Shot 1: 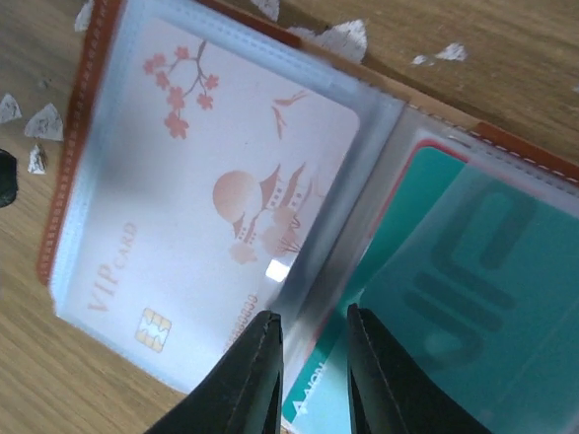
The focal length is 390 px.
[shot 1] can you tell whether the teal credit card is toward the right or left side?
right
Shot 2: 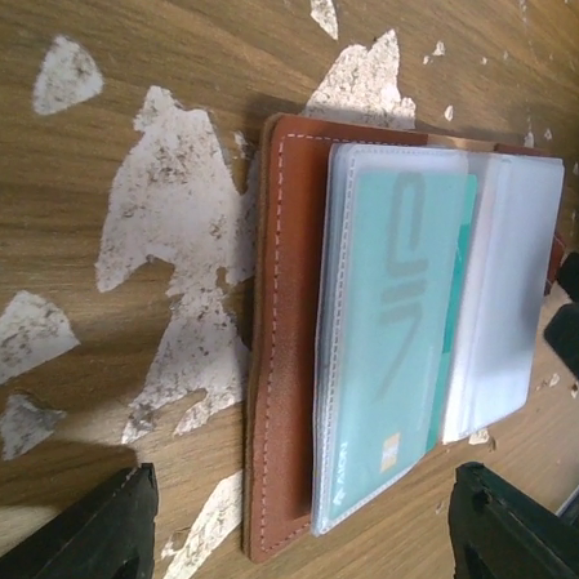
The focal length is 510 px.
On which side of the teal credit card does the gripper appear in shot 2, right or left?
left
